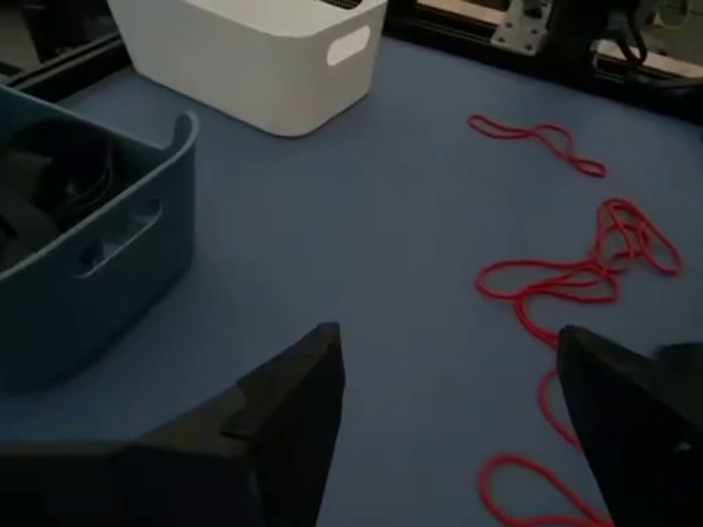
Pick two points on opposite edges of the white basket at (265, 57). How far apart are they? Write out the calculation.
Physical span: about 19.5 cm
Opposite edges: (135, 68), (372, 68)
Span in the image = 372 - 135 = 237 px
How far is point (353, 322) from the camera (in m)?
0.257
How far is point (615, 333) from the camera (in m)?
0.280
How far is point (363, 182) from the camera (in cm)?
34.2
